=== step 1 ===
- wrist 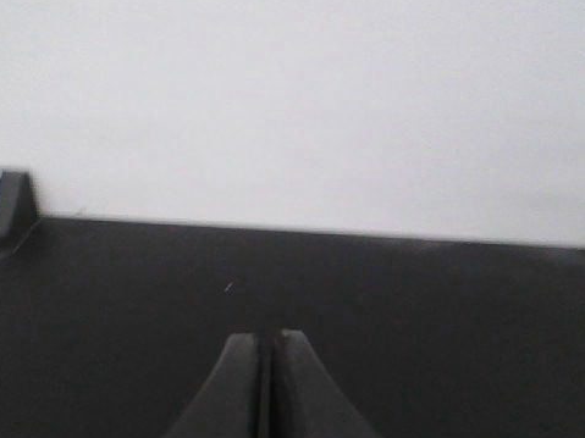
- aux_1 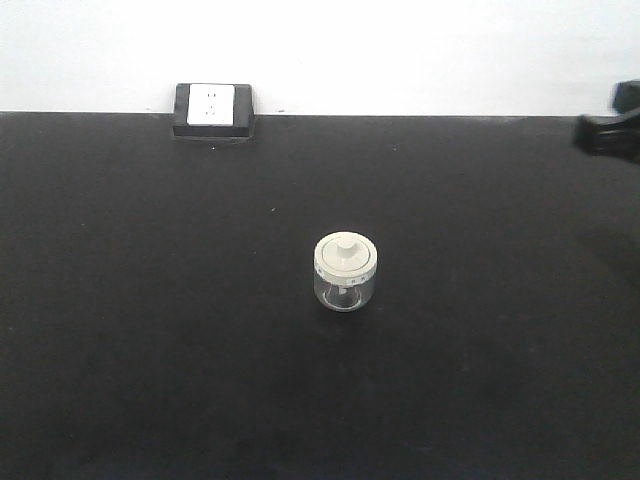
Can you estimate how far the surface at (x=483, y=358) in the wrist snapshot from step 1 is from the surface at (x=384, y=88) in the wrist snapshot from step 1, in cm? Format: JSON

{"value_cm": 33}

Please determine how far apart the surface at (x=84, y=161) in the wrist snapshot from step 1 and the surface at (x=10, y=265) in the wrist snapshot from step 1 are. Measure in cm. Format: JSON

{"value_cm": 17}

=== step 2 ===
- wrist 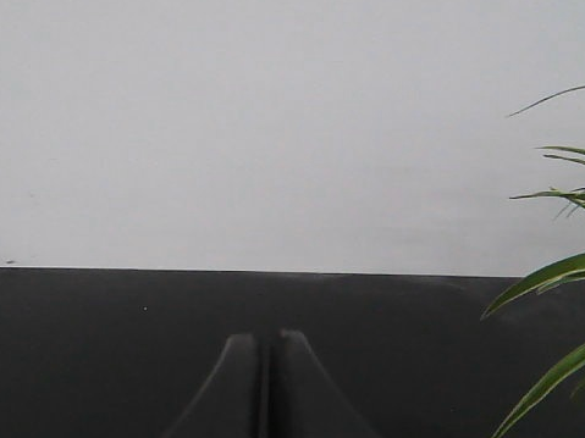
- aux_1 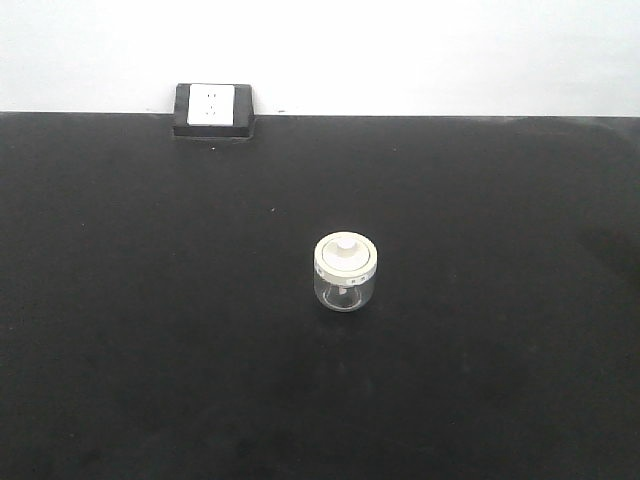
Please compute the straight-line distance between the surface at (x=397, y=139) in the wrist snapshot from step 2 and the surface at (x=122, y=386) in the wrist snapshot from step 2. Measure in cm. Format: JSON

{"value_cm": 53}

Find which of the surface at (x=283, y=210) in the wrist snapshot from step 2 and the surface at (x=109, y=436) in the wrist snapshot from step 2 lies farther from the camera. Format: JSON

{"value": "surface at (x=283, y=210) in the wrist snapshot from step 2"}

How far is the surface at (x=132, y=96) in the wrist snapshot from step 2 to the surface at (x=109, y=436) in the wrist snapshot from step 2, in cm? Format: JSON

{"value_cm": 49}

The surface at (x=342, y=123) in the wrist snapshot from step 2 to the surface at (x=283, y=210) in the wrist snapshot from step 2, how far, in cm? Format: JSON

{"value_cm": 16}

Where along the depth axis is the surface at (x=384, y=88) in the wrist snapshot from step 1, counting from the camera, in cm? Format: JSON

{"value_cm": 74}

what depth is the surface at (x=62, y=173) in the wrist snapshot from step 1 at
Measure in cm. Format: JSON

{"value_cm": 81}

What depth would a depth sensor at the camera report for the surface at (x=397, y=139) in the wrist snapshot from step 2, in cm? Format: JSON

{"value_cm": 93}

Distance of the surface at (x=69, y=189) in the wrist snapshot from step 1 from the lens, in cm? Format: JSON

{"value_cm": 82}

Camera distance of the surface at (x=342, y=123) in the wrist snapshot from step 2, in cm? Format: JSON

{"value_cm": 91}

